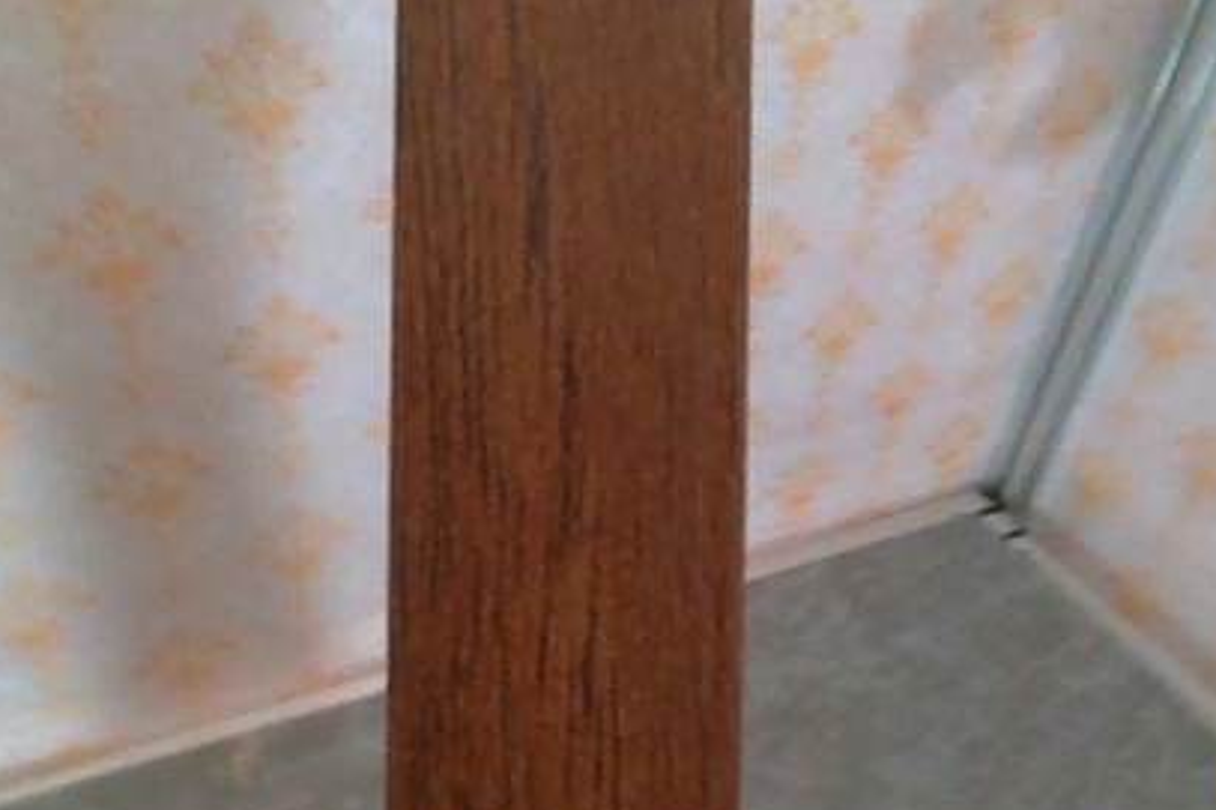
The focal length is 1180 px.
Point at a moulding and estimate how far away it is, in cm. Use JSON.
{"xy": [566, 503], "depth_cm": 5.4}
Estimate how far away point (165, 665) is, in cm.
65.2
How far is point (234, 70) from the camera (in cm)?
47.2
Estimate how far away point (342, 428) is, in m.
0.61
